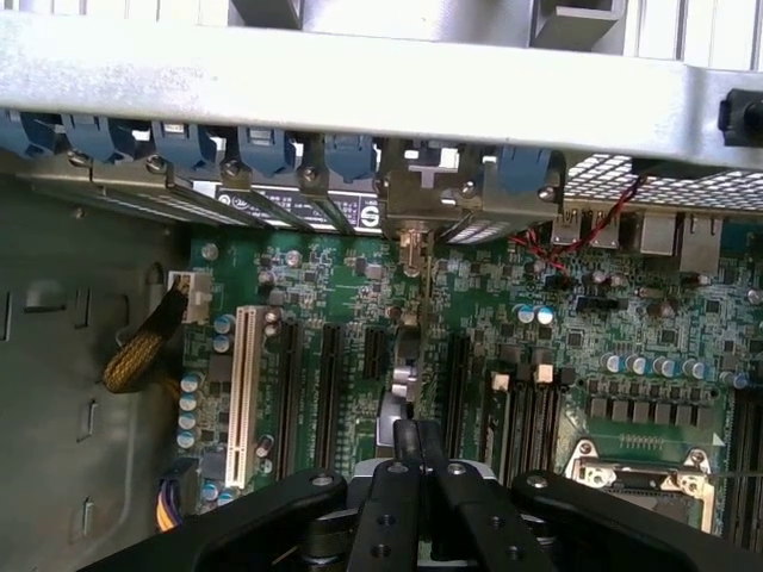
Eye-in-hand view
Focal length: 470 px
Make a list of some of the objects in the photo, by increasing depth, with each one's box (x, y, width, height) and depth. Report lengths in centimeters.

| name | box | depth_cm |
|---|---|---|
| red wire | [509, 176, 137, 96] | 21.9 |
| green circuit board | [191, 229, 572, 246] | 23.0 |

